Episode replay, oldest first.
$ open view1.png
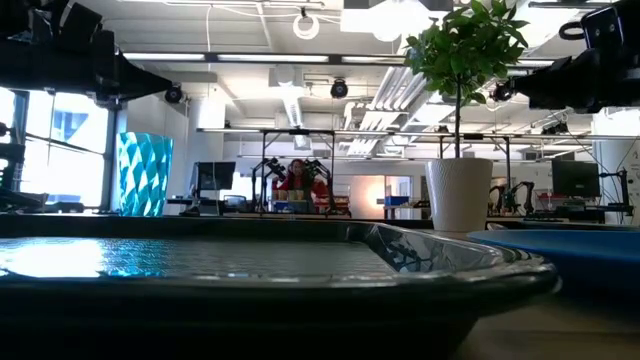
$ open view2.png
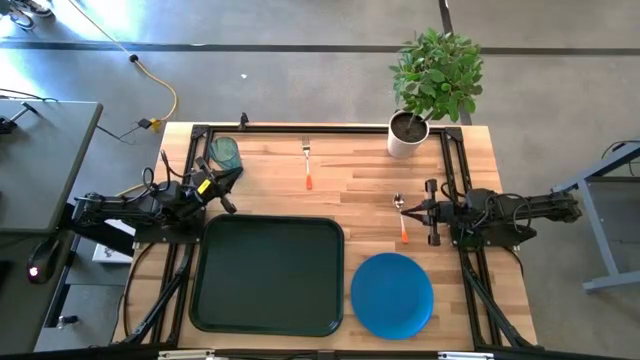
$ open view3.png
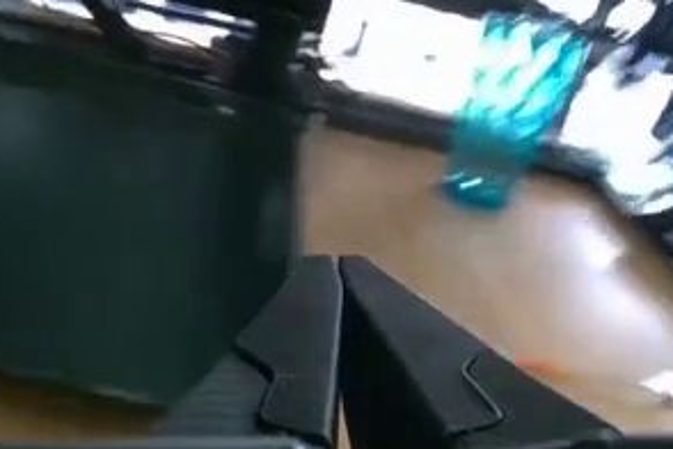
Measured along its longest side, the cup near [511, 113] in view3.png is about 0.171 metres.
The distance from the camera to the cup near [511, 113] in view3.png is 0.625 metres.
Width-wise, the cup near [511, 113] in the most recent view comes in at 0.076 metres.
